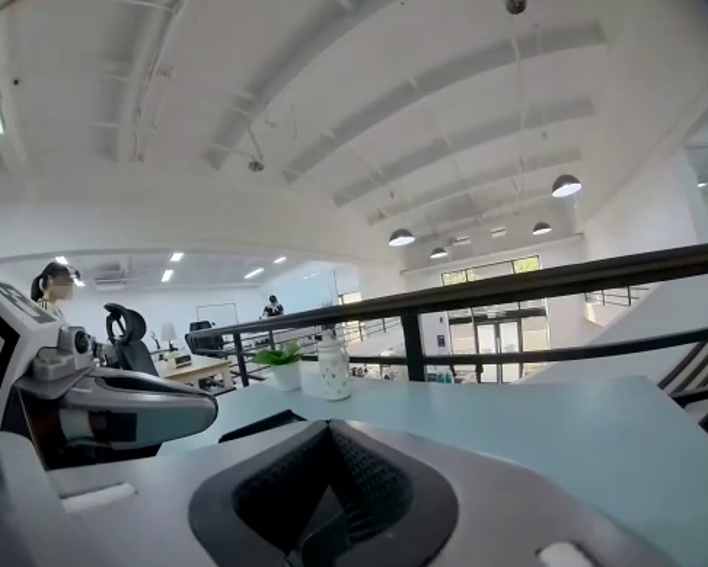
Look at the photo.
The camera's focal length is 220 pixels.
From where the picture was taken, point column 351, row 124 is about 3.153 metres away.
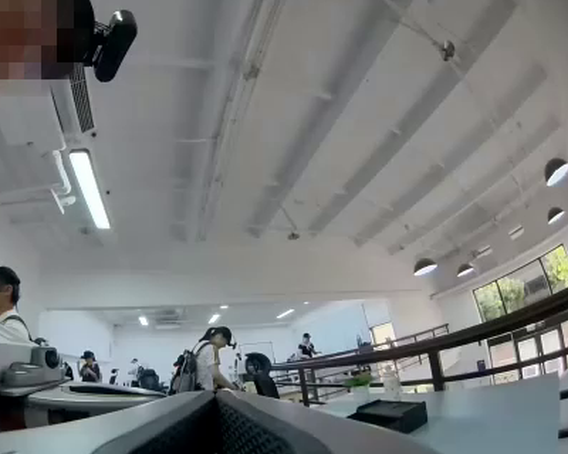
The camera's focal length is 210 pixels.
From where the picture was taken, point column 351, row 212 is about 4.885 metres away.
